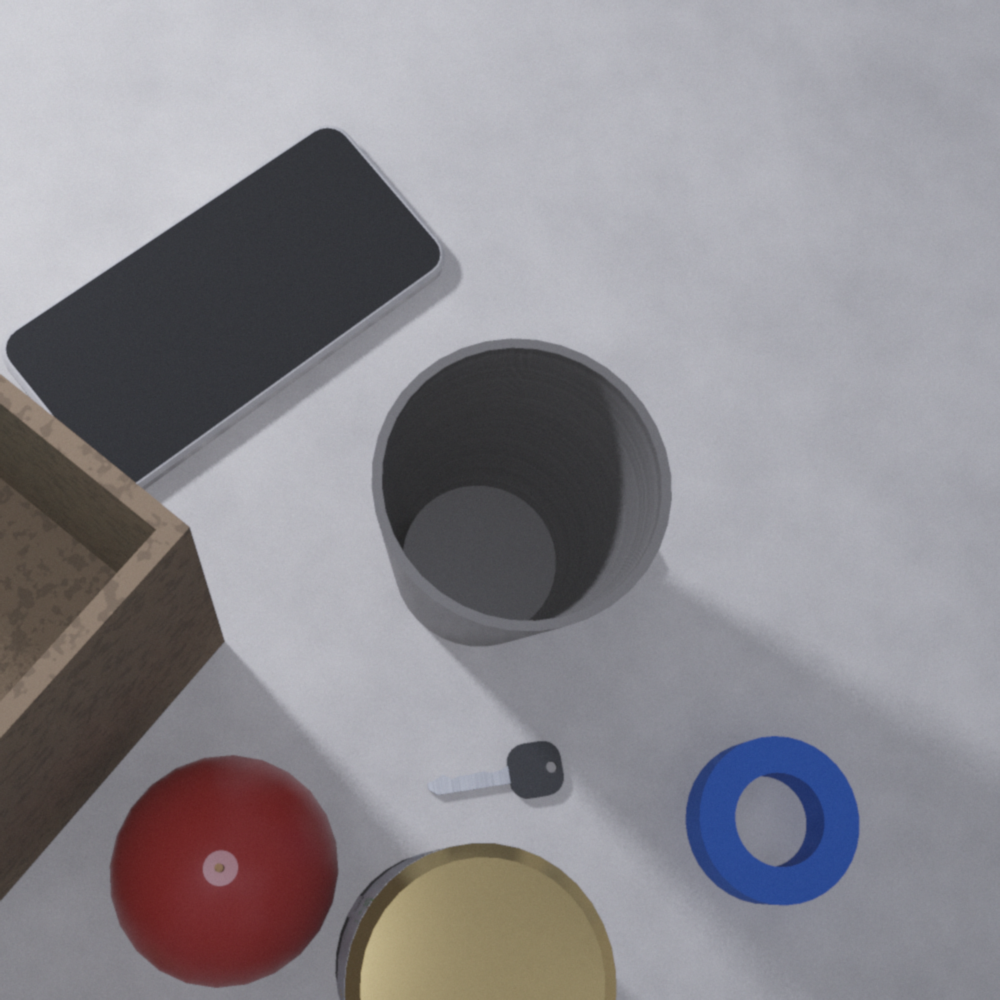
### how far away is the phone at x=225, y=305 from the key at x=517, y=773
20.1 cm

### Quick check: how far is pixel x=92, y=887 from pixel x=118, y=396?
17.0 cm

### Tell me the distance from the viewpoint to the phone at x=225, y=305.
53.1 cm

